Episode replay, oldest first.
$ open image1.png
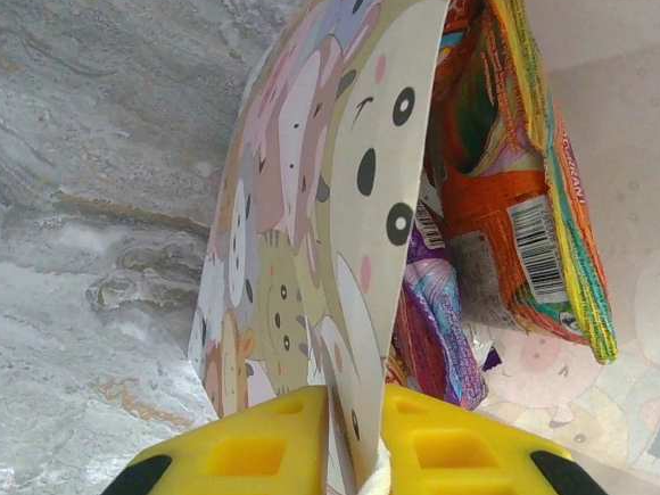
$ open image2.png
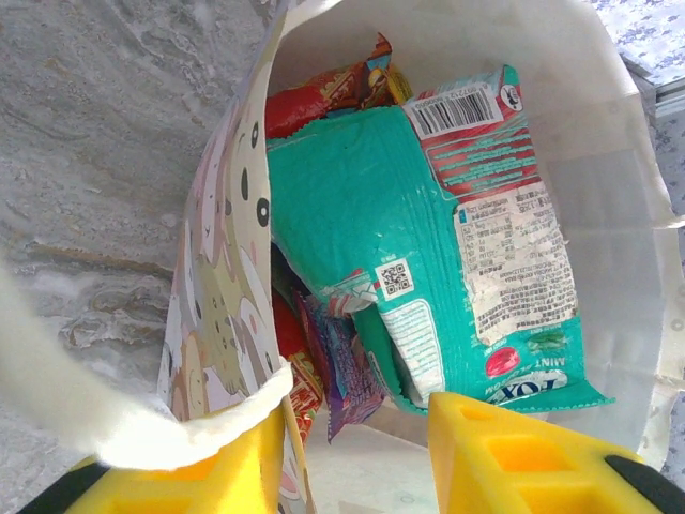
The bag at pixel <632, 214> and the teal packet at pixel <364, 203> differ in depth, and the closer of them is the teal packet.
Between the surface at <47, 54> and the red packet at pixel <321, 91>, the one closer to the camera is the red packet at pixel <321, 91>.
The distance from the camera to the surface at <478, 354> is 16.3 cm.
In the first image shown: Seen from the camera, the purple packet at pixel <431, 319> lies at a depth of 15.7 cm.
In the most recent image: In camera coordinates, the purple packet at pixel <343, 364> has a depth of 19.2 cm.
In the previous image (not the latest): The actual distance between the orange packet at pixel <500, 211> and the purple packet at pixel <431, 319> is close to 4.9 cm.
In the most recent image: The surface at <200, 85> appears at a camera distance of 33.6 cm.
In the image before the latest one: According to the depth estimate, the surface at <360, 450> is 7.2 cm from the camera.
